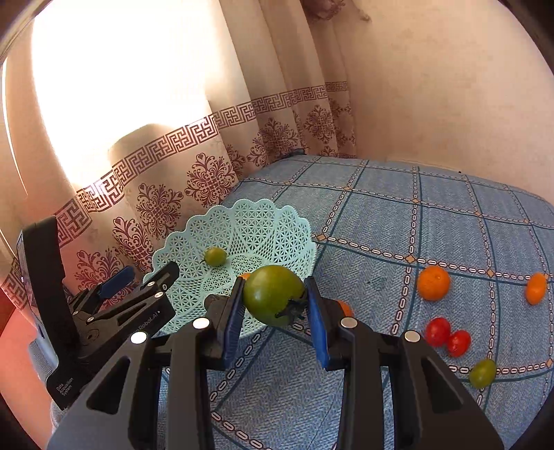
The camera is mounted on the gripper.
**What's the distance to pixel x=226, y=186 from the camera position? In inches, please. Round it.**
~19 inches.

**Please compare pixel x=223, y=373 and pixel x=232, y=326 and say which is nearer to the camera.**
Pixel x=232, y=326.

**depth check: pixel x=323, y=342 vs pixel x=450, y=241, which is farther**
Pixel x=450, y=241.

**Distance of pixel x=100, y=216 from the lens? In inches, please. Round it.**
~10 inches.

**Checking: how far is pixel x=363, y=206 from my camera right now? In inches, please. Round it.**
~13 inches.

